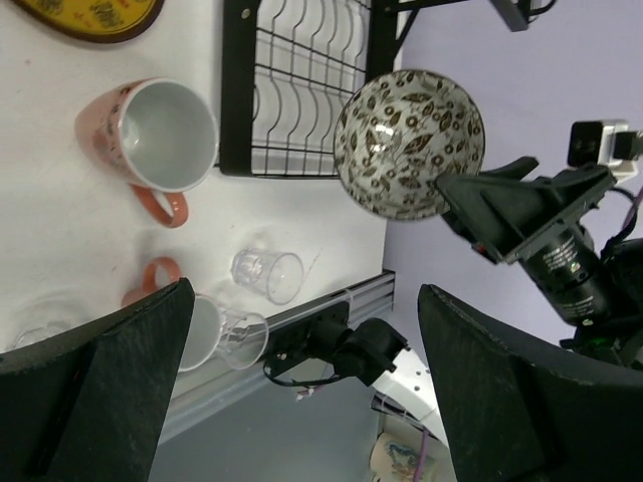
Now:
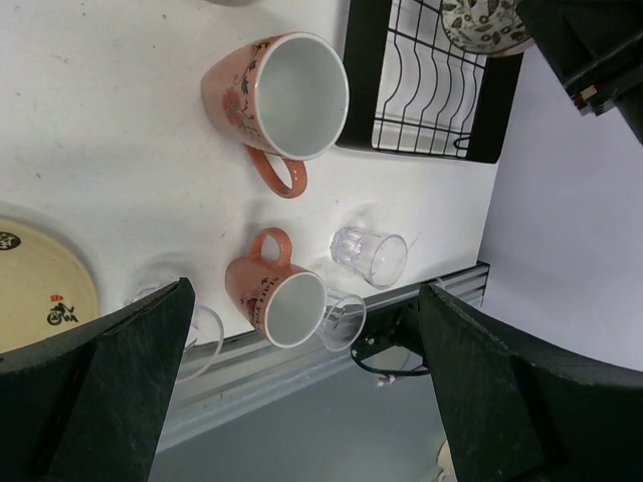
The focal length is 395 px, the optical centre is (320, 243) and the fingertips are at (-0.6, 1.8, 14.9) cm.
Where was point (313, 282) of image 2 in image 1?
[207, 305]
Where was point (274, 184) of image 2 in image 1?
[159, 215]
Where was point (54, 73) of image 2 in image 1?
out of view
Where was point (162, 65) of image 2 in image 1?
[29, 109]
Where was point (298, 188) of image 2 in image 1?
[180, 217]
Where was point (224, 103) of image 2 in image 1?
[95, 143]
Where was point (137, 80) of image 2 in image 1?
[1, 124]
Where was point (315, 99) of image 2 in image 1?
[188, 135]
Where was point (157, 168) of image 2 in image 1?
[33, 209]
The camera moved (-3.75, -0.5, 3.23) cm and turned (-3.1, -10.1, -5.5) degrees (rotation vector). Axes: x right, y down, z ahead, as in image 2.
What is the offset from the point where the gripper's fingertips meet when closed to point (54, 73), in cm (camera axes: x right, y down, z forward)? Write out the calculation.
Same point in image 1: out of view, so can't triangulate
Depth by eye ≈ 25.1 cm
Right of the camera ≈ -17.1 cm
Down from the camera ≈ -11.0 cm
Offset = (right, down, depth) − fingertips = (-17.1, -11.0, 25.1) − (-0.6, 1.8, 14.9) = (-16.5, -12.8, 10.2) cm
Between the fingers? no
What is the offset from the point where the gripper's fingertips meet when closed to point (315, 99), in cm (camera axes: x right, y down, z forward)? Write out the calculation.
Same point in image 1: (188, 135)
Lens distortion: small
Corrected for the turn = (188, 135) rotated by (3.1, 10.1, 5.5) degrees = (272, 108)
Parallax in x = 272 − 315 = -43 px
Pixels from centre = 272 − 320 = -48 px
Depth = (focal length × move right − pixels from centre × move ahead) / parallax = (395 × (-3.75) − (-48) × 3.23) / (-43) = (-1481.25 − (-155.04)) / (-43) = -1326.21 / (-43) = 30.8 cm
Right of the camera = (x − centre x) × depth / focal length = (315 − 320) × 30.8 / 395 = -0.4 cm
Down from the camera = (y − centre y) × depth / focal length = (99 − 243) × 30.8 / 395 = -11.2 cm
Offset = (right, down, depth) − fingertips = (-0.4, -11.2, 30.8) − (-0.6, 1.8, 14.9) = (0.2, -13.0, 15.9) cm
Between the fingers? no
